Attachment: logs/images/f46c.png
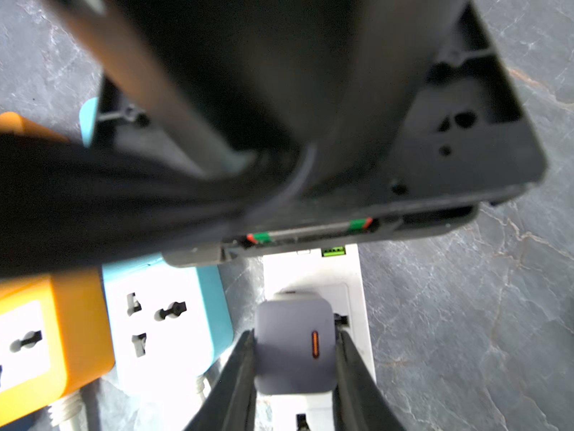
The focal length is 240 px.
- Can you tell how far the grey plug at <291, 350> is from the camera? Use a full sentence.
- The grey plug at <291, 350> sits 8.2 centimeters from the camera.
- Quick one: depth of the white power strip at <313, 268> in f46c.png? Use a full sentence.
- The distance from the camera to the white power strip at <313, 268> in f46c.png is 12.4 centimeters.
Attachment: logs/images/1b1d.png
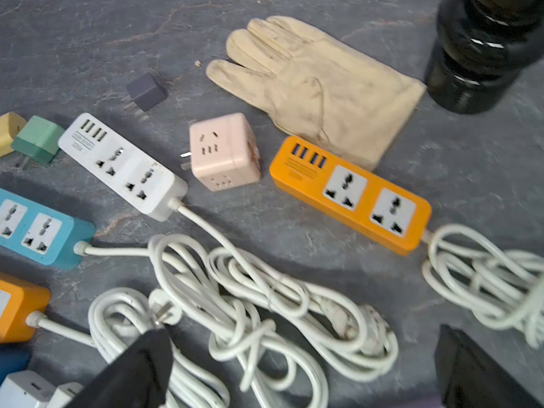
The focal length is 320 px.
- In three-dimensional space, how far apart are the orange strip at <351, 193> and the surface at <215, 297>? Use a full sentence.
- The vector from the orange strip at <351, 193> to the surface at <215, 297> has a length of 15.6 centimeters.
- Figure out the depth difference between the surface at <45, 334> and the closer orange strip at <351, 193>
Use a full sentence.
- Subtracting the depth of the orange strip at <351, 193> from that of the surface at <45, 334> gives 5.6 centimeters.
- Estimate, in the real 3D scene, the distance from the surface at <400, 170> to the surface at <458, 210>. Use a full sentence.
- The segment joining the surface at <400, 170> and the surface at <458, 210> has a length of 6.8 centimeters.
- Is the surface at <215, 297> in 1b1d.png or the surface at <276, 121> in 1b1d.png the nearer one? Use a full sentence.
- Comparing the surface at <215, 297> in 1b1d.png with the surface at <276, 121> in 1b1d.png, the nearer to the camera is the surface at <215, 297> in 1b1d.png.
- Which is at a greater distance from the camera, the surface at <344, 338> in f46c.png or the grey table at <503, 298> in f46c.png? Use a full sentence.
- Of the surface at <344, 338> in f46c.png and the grey table at <503, 298> in f46c.png, the one sitting further away is the grey table at <503, 298> in f46c.png.
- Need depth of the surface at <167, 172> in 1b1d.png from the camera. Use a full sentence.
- As far as I can tell, the surface at <167, 172> in 1b1d.png is 34.9 centimeters from the camera.
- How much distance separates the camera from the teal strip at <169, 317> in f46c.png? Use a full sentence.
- Looking through the camera, the teal strip at <169, 317> in f46c.png is about 12.5 centimeters away.
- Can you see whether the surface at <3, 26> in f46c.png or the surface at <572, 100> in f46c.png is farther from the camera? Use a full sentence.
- As for the surface at <3, 26> in f46c.png and the surface at <572, 100> in f46c.png, the farther away is the surface at <3, 26> in f46c.png.
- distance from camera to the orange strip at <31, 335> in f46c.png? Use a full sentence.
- Along the camera's viewing axis, the orange strip at <31, 335> in f46c.png is 12.6 centimeters out.
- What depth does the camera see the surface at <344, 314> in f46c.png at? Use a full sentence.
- The distance between the lens and the surface at <344, 314> in f46c.png is 11.5 centimeters.
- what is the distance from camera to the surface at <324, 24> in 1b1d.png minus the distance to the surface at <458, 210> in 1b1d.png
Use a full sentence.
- The difference in camera distance, the surface at <324, 24> in 1b1d.png minus the surface at <458, 210> in 1b1d.png, is 9.9 centimeters.
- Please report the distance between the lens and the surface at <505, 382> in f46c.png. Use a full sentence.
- The distance between the camera and the surface at <505, 382> in f46c.png comes out to 13.5 centimeters.
